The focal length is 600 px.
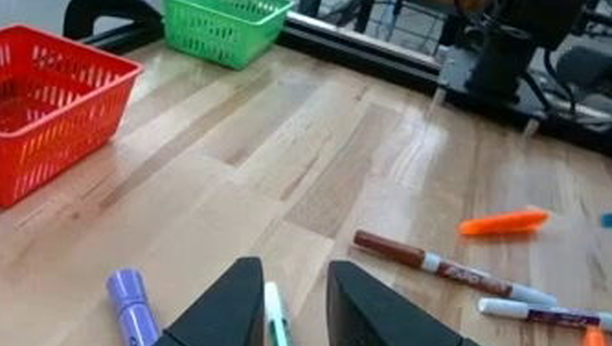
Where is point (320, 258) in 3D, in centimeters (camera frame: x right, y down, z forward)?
(0.8, 5.5, 38.1)

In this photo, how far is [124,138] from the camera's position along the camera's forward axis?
451mm

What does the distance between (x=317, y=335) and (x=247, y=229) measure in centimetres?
9.8

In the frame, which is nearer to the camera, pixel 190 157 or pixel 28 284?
pixel 28 284

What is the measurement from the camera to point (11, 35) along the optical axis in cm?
43.3

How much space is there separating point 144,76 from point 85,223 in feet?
0.859

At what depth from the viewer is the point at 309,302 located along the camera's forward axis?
0.338 metres

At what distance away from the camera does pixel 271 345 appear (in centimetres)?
29.6

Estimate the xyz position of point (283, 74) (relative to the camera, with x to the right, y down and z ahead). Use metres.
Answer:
(-0.027, -0.112, 0.688)

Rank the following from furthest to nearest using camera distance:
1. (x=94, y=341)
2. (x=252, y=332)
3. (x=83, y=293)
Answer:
(x=83, y=293), (x=94, y=341), (x=252, y=332)

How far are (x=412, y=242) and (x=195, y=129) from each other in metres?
0.201

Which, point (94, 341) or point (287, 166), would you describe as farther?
point (287, 166)

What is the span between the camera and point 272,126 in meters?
0.549

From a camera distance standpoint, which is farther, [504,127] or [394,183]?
[504,127]

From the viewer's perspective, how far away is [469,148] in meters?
0.629

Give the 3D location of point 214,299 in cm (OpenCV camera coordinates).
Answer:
(-1.3, 1.8, 8.5)

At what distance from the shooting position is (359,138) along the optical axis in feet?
1.888

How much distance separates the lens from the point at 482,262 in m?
0.433

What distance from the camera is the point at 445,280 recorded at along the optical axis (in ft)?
1.299

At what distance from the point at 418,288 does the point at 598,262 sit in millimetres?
189

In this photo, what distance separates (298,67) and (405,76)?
0.140 m

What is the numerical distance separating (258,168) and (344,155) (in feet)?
0.320

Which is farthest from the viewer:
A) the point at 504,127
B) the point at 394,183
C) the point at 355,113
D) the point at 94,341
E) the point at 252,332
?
the point at 504,127
